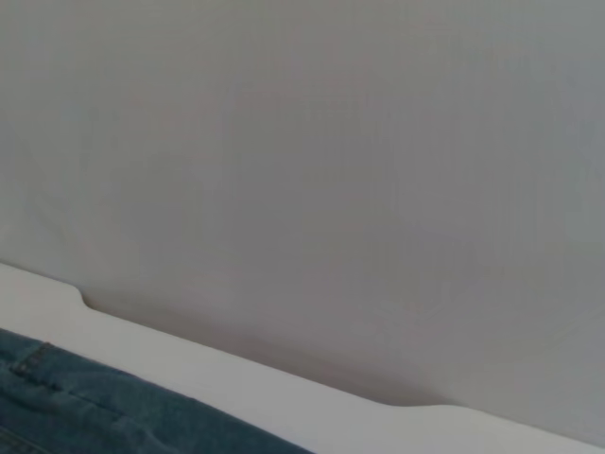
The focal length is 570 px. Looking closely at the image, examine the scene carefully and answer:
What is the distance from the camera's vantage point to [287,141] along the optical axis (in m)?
0.393

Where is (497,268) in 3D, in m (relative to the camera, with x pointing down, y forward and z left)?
(0.025, 0.354, -0.116)

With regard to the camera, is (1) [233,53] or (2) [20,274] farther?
(2) [20,274]

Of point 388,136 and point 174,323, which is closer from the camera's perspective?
point 388,136

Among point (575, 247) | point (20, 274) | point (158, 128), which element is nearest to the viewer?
point (575, 247)

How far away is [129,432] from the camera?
0.367 m

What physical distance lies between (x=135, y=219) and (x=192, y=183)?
0.276ft

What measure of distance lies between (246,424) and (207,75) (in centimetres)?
24.1

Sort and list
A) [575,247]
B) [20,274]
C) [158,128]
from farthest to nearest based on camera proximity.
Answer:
[20,274]
[158,128]
[575,247]

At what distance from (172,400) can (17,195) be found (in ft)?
1.018

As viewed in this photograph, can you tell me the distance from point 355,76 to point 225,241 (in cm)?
17.9

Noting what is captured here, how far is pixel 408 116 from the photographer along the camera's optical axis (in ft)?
1.127

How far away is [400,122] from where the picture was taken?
1.140 ft

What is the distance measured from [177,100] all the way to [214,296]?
0.167 m

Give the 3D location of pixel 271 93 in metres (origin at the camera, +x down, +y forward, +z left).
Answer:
(-0.091, 0.384, 0.025)

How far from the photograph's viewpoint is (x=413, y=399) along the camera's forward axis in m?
0.427

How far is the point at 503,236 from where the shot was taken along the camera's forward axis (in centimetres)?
34.5

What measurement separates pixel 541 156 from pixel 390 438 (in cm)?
20.4

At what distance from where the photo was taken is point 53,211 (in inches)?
22.01

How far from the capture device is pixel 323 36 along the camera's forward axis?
0.351 metres

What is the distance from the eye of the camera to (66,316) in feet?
1.763

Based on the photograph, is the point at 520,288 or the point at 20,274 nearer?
the point at 520,288

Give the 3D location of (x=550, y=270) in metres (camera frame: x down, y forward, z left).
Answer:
(0.024, 0.339, -0.142)
